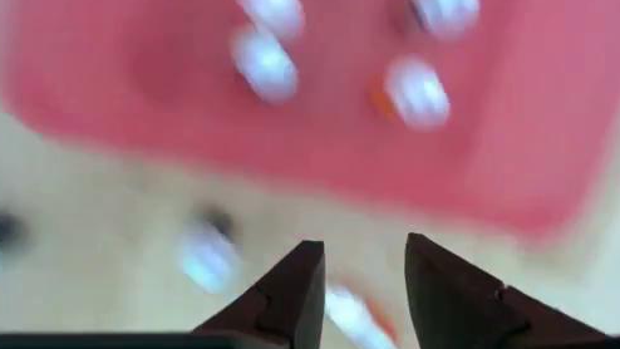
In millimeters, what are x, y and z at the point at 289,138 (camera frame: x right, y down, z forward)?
(-9, -16, 180)

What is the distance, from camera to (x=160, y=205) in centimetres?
17.9

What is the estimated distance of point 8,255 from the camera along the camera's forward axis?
17.6 centimetres

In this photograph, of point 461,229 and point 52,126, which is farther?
point 461,229

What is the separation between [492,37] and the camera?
7.15 inches

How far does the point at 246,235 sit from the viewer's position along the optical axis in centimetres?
18.8

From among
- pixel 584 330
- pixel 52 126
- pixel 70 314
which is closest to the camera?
pixel 584 330

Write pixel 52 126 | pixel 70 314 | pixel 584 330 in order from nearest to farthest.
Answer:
pixel 584 330
pixel 52 126
pixel 70 314

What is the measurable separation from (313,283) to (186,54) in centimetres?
12.4

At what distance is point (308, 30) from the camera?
0.170m

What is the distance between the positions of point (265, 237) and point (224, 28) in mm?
93

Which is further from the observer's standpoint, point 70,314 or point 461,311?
point 70,314

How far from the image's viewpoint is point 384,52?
177 mm

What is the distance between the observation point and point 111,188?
0.573ft

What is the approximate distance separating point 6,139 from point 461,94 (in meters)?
0.194

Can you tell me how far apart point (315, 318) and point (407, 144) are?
0.125m

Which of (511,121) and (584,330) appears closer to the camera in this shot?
(584,330)

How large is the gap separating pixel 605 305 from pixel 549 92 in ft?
0.447

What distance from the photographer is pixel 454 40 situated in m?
0.180

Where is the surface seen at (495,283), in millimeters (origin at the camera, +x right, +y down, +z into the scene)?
(34, 20, 74)

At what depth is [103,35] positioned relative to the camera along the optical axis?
16.0 cm

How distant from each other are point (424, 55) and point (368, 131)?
42 millimetres

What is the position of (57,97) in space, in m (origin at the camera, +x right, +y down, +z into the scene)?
(-0.099, -0.030, 0.163)
